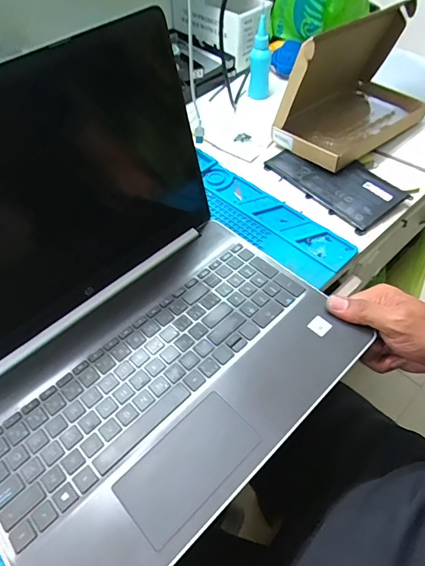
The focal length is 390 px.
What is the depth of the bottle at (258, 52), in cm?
66.6
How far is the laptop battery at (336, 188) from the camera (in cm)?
53.9
